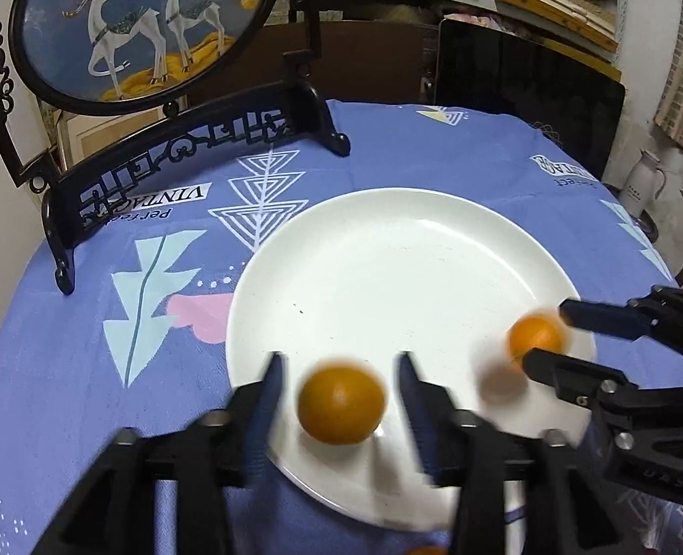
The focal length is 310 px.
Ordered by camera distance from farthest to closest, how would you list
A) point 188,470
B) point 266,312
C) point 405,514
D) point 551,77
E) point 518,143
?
point 551,77 > point 518,143 > point 266,312 > point 405,514 > point 188,470

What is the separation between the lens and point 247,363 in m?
0.164

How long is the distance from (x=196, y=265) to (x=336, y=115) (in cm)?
35.0

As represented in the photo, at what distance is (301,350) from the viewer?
0.632ft

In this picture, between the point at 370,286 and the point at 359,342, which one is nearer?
the point at 359,342

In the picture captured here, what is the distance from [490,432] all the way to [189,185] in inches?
15.18

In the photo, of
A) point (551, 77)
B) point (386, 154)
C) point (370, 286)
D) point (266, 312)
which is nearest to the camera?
point (266, 312)

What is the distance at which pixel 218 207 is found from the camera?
304 millimetres

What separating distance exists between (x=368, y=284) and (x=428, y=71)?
1.024 metres

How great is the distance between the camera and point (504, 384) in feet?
0.577

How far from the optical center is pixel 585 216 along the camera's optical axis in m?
0.298

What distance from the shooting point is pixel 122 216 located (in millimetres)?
299

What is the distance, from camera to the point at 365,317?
0.695 feet

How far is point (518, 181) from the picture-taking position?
335 mm

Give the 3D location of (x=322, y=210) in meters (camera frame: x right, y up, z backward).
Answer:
(-0.015, 0.054, -0.243)

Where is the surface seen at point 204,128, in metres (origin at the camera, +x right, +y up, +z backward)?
(-0.163, 0.178, -0.309)

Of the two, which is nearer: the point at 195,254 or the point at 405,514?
the point at 405,514

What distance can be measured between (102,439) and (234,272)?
174 mm

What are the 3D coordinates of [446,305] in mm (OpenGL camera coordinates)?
(78, -21, -218)

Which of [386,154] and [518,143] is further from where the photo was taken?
[518,143]

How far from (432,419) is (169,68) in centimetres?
36.8

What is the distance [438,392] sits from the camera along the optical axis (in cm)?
8.8

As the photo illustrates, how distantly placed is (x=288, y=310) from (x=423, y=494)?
0.476 ft
